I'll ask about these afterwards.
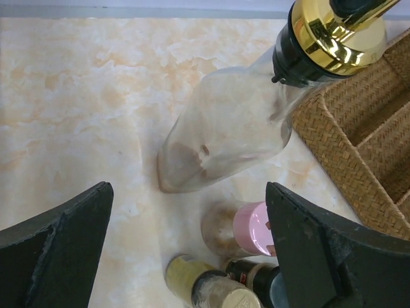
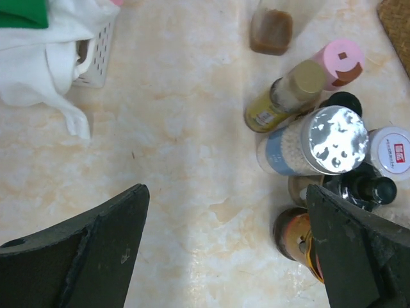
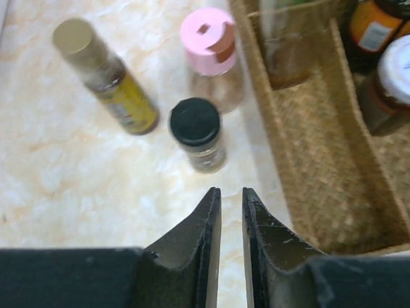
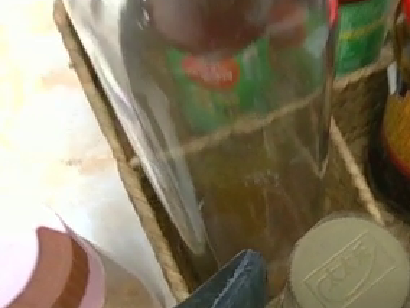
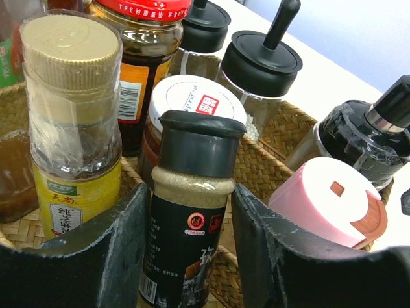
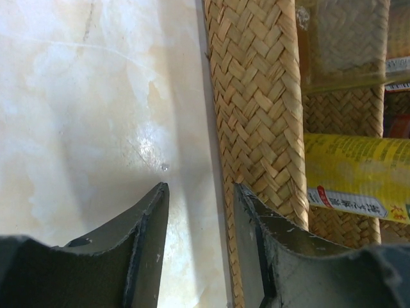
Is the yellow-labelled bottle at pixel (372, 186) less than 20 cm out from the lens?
yes
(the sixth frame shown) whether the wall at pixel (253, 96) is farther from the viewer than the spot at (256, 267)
yes
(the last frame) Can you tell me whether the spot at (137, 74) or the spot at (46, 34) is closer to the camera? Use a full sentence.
Of the spot at (46, 34) and the spot at (137, 74), the one nearer the lens is the spot at (46, 34).
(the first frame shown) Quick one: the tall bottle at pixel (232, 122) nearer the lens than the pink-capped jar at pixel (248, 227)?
yes
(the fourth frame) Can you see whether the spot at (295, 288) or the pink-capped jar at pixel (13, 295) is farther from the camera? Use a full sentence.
Comparing the pink-capped jar at pixel (13, 295) and the spot at (295, 288), the more distant object is the pink-capped jar at pixel (13, 295).
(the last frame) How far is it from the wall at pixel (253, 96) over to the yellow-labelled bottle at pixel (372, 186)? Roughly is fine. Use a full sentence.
The straight-line distance between the wall at pixel (253, 96) and the yellow-labelled bottle at pixel (372, 186) is 7 cm.
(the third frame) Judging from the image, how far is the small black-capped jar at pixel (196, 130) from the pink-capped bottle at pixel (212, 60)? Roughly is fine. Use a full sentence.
The estimated distance from the pink-capped bottle at pixel (212, 60) to the small black-capped jar at pixel (196, 130) is 6 cm.
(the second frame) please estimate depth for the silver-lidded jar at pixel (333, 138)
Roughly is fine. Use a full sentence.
The range from the camera to the silver-lidded jar at pixel (333, 138) is 22 cm.
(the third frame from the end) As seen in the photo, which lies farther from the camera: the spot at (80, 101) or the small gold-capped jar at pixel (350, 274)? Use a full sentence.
For the spot at (80, 101) versus the small gold-capped jar at pixel (350, 274), the deeper object is the spot at (80, 101).
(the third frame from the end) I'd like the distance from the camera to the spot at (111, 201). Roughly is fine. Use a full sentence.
From the lens, the spot at (111, 201) is about 33 cm away.
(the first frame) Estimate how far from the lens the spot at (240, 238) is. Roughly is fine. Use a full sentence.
The distance from the camera to the spot at (240, 238) comes out to 25 cm.
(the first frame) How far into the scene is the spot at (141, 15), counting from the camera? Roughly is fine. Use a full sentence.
From the lens, the spot at (141, 15) is about 38 cm away.
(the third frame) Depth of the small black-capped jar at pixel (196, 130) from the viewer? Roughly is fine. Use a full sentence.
Relative to the camera, the small black-capped jar at pixel (196, 130) sits at a depth of 24 cm.
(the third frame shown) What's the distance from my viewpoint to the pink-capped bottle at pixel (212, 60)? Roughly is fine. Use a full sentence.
The depth of the pink-capped bottle at pixel (212, 60) is 26 cm.
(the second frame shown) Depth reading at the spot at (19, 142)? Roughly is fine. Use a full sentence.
The spot at (19, 142) has a depth from the camera of 34 cm.
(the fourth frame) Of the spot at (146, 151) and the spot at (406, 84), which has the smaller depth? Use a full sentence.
Between the spot at (406, 84) and the spot at (146, 151), the nearer to the camera turns out to be the spot at (146, 151).
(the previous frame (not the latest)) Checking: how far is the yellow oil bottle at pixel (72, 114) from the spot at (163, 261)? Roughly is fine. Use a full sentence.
The real-world distance between the yellow oil bottle at pixel (72, 114) and the spot at (163, 261) is approximately 7 cm.
